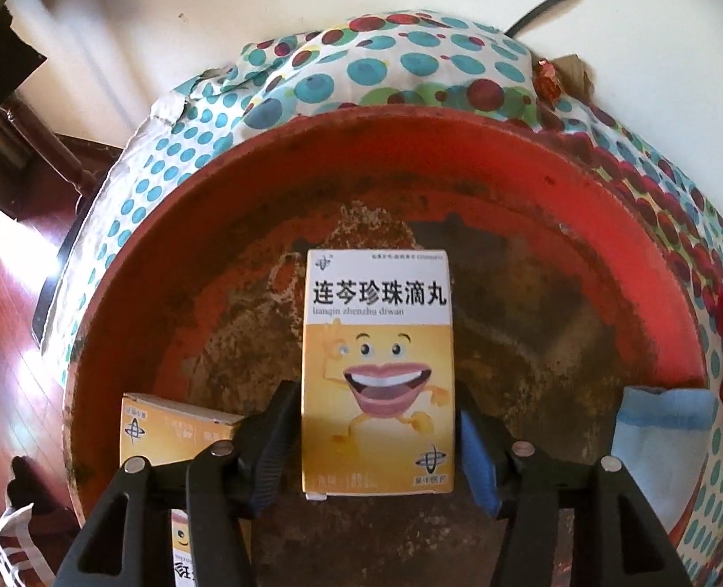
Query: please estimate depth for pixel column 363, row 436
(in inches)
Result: 4 in
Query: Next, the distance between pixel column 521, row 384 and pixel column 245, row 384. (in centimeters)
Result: 12 cm
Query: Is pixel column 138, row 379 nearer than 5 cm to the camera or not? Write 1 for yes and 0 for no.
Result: 0
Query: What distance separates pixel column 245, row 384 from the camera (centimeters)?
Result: 12 cm
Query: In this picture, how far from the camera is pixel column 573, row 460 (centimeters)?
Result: 11 cm
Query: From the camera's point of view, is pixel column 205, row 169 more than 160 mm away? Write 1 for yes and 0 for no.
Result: 0
